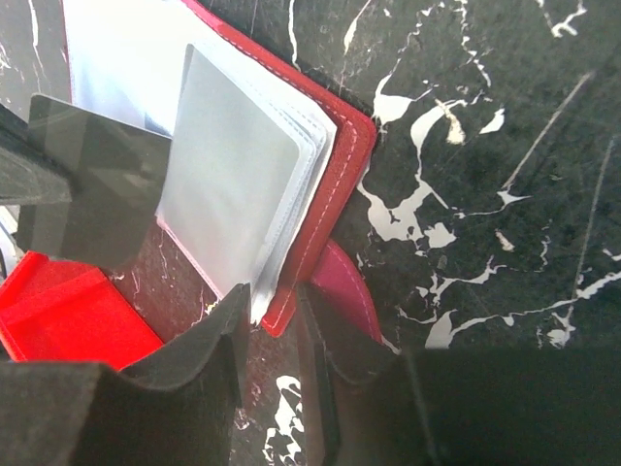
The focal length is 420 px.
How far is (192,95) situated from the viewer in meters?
0.142

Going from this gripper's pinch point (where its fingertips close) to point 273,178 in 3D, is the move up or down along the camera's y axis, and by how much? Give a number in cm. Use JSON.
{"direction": "up", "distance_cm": 3.7}

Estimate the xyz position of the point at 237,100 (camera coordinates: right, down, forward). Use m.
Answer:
(-0.023, -0.040, 0.127)

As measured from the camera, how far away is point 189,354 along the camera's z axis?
0.265 ft

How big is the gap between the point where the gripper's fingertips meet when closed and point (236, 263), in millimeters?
21

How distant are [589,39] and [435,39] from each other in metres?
0.027

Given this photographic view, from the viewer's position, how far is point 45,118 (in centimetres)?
14.7

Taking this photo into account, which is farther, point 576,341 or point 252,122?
point 252,122

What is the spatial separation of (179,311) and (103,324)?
75 millimetres

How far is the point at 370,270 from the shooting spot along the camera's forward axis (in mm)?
128

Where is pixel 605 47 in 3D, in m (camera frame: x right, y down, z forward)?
(0.049, -0.031, 0.073)

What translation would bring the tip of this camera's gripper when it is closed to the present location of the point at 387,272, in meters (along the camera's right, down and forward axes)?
(0.036, -0.009, -0.024)

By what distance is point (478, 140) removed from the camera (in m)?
0.092

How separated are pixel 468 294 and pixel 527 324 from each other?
1.4 cm

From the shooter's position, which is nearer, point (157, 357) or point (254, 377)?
point (157, 357)

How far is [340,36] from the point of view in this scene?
0.339ft

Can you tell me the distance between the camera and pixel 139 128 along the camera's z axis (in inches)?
6.30

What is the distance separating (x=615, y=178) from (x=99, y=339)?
0.919 feet

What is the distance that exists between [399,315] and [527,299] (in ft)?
0.123

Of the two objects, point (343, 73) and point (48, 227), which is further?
point (48, 227)

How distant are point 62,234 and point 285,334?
109mm

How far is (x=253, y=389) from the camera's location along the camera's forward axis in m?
0.216

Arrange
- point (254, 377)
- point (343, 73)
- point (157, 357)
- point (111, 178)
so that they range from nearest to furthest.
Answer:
1. point (157, 357)
2. point (343, 73)
3. point (111, 178)
4. point (254, 377)

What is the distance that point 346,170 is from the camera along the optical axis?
11.2 centimetres

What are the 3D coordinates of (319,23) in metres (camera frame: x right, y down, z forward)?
(0.002, -0.052, 0.105)

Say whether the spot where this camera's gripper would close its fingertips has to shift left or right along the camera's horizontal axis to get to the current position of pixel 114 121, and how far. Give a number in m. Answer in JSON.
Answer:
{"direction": "left", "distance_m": 0.061}

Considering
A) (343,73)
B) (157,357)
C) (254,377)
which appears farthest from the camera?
(254,377)
